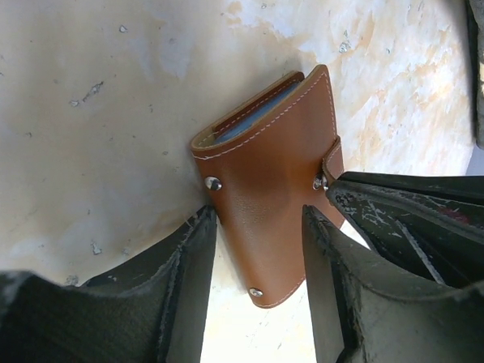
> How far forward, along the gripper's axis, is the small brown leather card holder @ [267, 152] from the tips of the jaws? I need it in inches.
0.6 in
